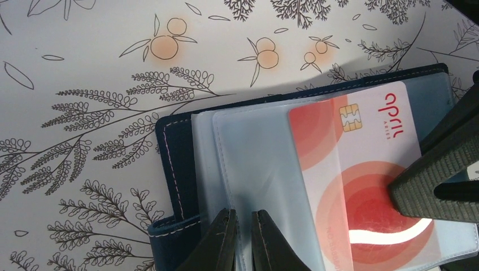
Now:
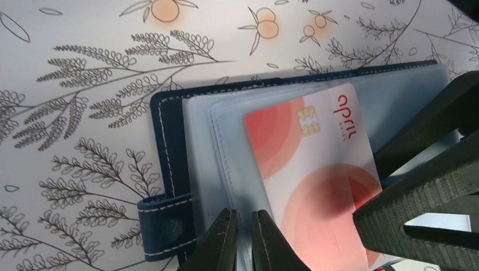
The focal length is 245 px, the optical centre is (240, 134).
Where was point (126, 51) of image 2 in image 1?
[127, 91]
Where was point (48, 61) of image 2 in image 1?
[52, 107]
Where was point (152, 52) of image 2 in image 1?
[153, 91]
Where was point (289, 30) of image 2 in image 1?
[289, 59]
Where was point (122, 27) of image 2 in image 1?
[123, 68]
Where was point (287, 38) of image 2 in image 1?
[287, 66]
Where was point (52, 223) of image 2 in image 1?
[61, 265]
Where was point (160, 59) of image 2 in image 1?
[161, 97]
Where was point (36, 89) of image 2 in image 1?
[42, 135]
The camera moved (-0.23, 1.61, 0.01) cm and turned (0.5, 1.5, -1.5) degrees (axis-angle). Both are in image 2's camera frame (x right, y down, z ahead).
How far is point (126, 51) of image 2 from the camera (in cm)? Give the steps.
Same point in image 1: (127, 91)
Lens distortion: small
With the camera's turn undone = (127, 91) rotated by (-0.5, -1.5, 1.5) degrees = (120, 90)
Parallax in y = 90 - 51 = 39 px
Pixels from centre = 90 - 134 = -44 px
Depth = (focal length * move down - pixels from centre * move ahead) / parallax = (245 * 1.61 - (-44) * 0.01) / 39 = (394.45 - (-0.44)) / 39 = 394.89 / 39 = 10.1 cm
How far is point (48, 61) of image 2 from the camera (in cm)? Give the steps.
Same point in image 1: (52, 107)
Lens distortion: small
With the camera's turn undone = (52, 107) rotated by (-0.5, -1.5, 1.5) degrees = (43, 104)
Parallax in y = 104 - 61 = 43 px
Pixels from centre = 104 - 134 = -30 px
Depth = (focal length * move down - pixels from centre * move ahead) / parallax = (245 * 1.61 - (-30) * 0.01) / 43 = (394.45 - (-0.3)) / 43 = 394.75 / 43 = 9.2 cm
